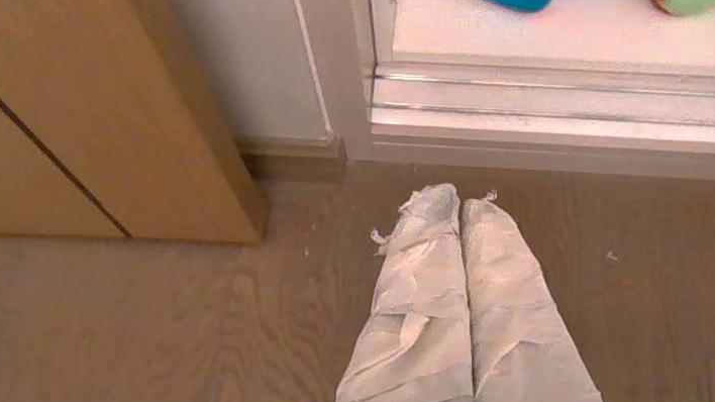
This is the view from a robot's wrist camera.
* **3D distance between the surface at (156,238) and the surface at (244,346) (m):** 0.161
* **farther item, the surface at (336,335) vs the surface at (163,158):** surface at (336,335)
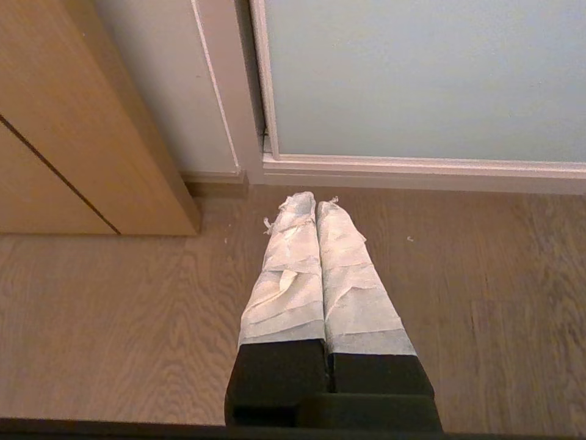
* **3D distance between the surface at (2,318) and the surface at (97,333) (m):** 0.187
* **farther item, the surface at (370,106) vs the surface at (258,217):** surface at (258,217)
